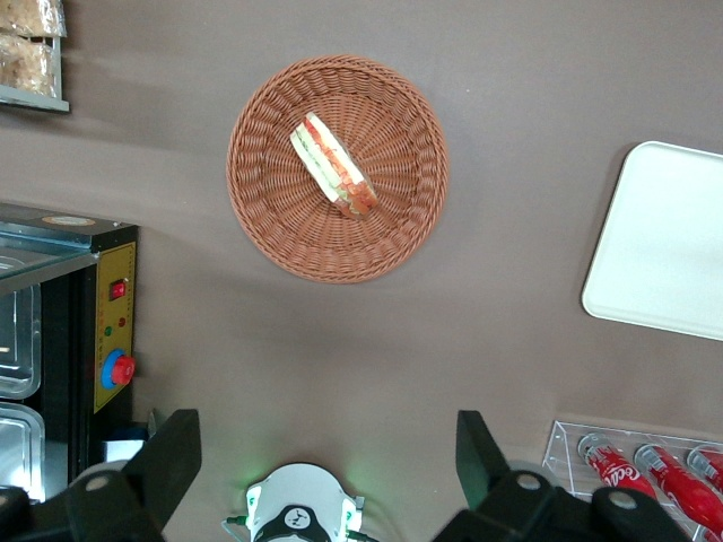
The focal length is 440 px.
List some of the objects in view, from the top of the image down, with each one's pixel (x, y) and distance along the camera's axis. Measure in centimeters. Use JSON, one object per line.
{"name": "packaged bread", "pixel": [25, 64], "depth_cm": 55.2}
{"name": "gray metal rack", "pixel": [58, 104], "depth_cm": 57.9}
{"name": "brown wicker basket", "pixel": [384, 122], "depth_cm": 60.1}
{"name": "wrapped sandwich", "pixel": [322, 154], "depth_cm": 53.9}
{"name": "white tray", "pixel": [658, 262], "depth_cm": 65.7}
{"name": "clear plastic bin", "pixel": [19, 309], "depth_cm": 54.4}
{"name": "clear plastic bin", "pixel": [562, 456], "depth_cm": 73.3}
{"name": "red soda bottle", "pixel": [611, 466], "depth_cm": 65.7}
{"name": "red soda bottle", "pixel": [688, 492], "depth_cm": 62.5}

